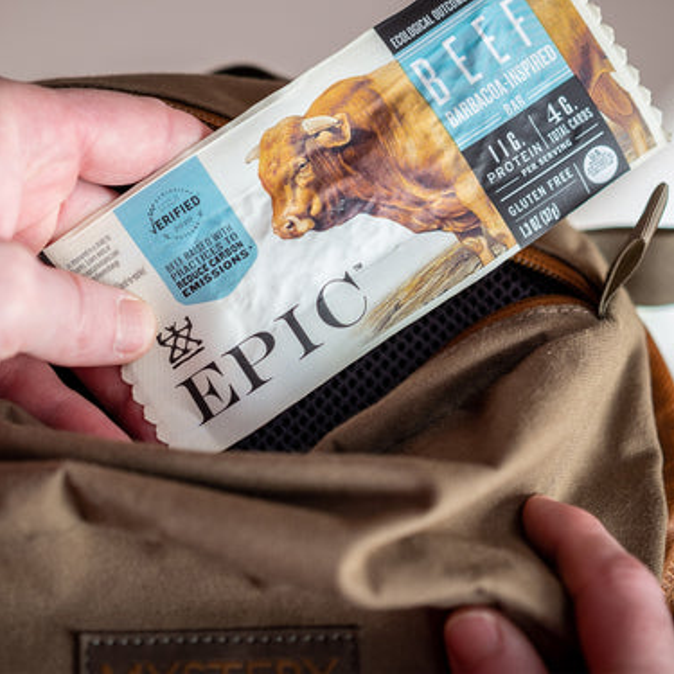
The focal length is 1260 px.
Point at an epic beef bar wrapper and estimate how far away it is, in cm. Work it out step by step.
Position in the image: (369, 193)
Opposite edges: (126, 365), (601, 26)
Size in pixels = sqrt((601 - 126)^2 + (365 - 26)^2) = 584 px
Actual size: about 15.8 cm
Distance from the camera = focal length * actual size / size in pixels = 1260 * 15.8 / 584 = 34.1 cm
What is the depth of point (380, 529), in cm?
28.4
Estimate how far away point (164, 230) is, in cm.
34.7
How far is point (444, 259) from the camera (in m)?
0.340
